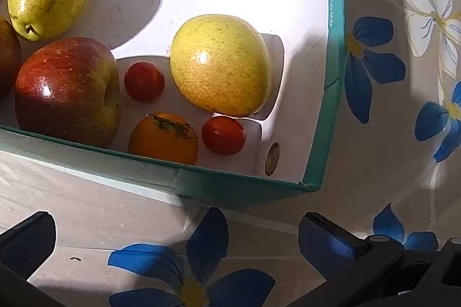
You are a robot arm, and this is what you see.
Work out the camera-relative left/right, up/down and forward/back move that takes the yellow fruit seen at x=219, y=55 to the spot where the orange fruit seen at x=163, y=136 is. Answer in millimeters. No need to be exact.
Answer:
Left by 31 mm, then down by 45 mm, then forward by 3 mm
Is the yellow fruit seen at x=219, y=55 more than 30 mm in width? (yes/no)
Answer:
Yes
